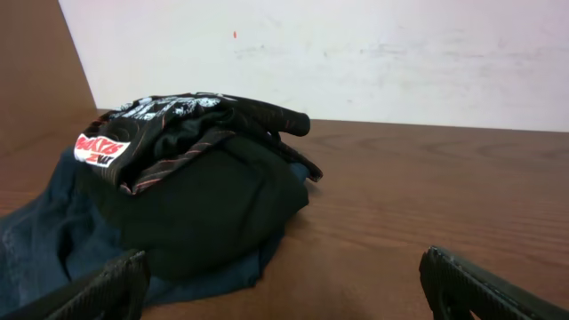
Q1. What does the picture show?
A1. A heap of dark fabric on a brown wooden surface, seen from above a gripper's two dark fingers.

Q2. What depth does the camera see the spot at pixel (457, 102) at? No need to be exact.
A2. 568mm

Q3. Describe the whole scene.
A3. A pile of dark clothing or fabric lies on the left side of a brown wooden surface, with a black piece bearing white and red markings on top. A pale wall or panel stands behind it. Two dark gripper fingers show at the bottom edge, and the right side of the surface is empty.

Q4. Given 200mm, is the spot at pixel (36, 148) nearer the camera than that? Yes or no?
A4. no

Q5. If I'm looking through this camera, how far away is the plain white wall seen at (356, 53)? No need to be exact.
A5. 547mm

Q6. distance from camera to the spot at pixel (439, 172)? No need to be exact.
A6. 448mm

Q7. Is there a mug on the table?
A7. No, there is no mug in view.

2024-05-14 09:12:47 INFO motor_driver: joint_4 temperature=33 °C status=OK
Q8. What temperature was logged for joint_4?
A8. 33 °C

